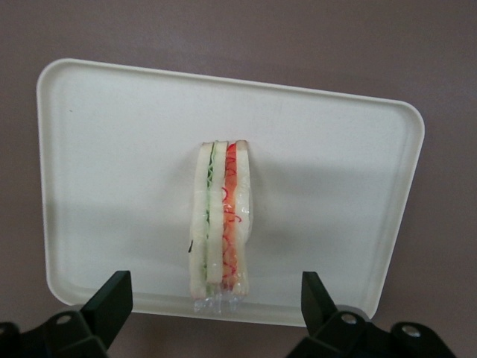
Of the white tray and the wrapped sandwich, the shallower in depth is the wrapped sandwich.
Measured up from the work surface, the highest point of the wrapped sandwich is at 4in.
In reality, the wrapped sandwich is 2in wide.
